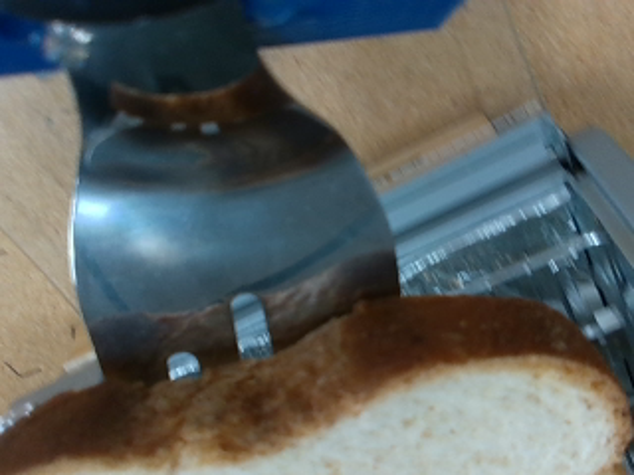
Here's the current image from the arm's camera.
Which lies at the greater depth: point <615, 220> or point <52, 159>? Point <52, 159>.
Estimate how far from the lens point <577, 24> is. 0.344 m.
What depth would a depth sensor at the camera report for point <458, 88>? 0.361 m.
